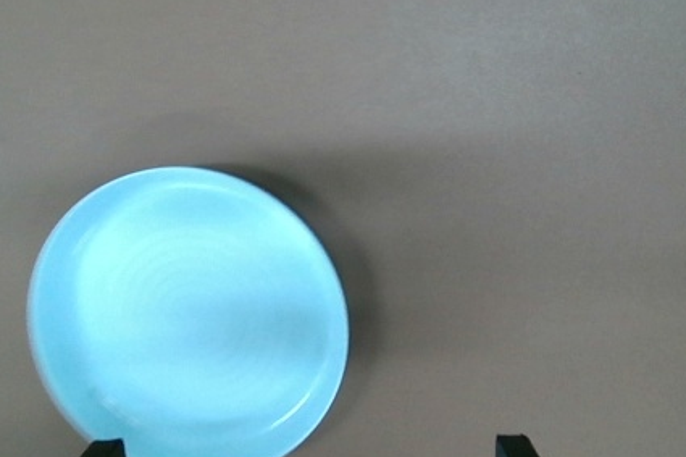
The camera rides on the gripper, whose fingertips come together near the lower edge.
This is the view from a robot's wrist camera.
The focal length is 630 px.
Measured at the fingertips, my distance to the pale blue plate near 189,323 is 227 mm.
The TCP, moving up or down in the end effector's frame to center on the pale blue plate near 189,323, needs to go 26 mm down.
